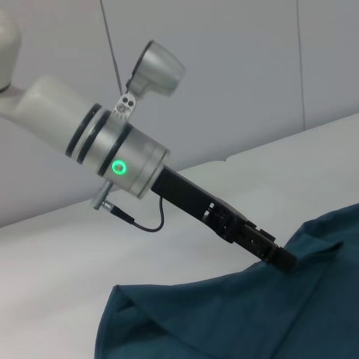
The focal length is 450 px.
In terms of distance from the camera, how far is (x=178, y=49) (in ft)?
2.610

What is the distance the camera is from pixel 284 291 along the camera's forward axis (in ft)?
1.578

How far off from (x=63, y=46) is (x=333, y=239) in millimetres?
497

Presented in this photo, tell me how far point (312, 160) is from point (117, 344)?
0.502 m

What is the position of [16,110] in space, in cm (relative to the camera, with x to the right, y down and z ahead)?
(-14.9, -6.3, 41.6)

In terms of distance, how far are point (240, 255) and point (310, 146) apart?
1.266 ft

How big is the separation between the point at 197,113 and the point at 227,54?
12.1cm

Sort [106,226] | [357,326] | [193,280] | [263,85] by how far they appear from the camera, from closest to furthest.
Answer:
[357,326], [193,280], [106,226], [263,85]

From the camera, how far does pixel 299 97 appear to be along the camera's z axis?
3.050 ft

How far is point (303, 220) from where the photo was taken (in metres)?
0.617

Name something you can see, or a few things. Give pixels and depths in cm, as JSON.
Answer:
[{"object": "pale wall", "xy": [234, 75], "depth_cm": 85.6}]

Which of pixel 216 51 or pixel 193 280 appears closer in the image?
pixel 193 280

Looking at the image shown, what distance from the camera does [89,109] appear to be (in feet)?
1.402

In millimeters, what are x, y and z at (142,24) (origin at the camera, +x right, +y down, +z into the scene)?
(-61, -256, 756)

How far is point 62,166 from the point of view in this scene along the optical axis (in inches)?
31.53

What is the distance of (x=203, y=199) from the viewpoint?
0.452 meters

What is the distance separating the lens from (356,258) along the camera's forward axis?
0.511 m

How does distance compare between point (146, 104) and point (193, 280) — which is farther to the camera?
point (146, 104)
